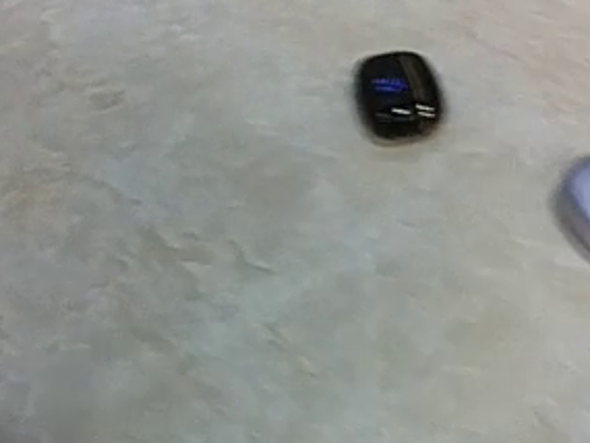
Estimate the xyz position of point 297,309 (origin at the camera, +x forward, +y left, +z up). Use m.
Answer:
(0.324, -0.001, -0.040)

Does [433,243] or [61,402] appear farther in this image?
[433,243]

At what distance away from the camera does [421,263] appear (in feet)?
1.09

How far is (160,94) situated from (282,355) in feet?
0.57

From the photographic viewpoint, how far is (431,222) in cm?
34.5

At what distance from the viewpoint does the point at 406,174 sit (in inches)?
14.20

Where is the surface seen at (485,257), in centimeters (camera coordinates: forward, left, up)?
(33.3, -9.2, -1.7)

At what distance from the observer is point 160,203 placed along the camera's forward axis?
0.36m

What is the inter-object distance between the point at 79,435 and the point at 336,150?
192 mm

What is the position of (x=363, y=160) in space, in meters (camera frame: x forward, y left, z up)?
(0.367, -0.035, 0.032)

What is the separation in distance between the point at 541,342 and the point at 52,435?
22.8 centimetres

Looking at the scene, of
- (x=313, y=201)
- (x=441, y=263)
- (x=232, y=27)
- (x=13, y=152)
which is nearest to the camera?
(x=441, y=263)

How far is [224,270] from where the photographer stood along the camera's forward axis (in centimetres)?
33.6

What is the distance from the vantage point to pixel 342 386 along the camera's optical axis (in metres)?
0.30

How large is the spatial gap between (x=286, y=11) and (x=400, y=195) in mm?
152

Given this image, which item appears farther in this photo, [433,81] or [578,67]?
[578,67]

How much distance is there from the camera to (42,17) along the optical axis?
1.454ft

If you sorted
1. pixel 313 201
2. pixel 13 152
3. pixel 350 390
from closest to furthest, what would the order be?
pixel 350 390 < pixel 313 201 < pixel 13 152

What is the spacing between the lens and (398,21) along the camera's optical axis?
42.1 cm

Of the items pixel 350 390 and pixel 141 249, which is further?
pixel 141 249

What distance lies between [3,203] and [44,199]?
0.082 ft

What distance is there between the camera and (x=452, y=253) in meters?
0.34

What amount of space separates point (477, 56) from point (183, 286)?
0.717 ft
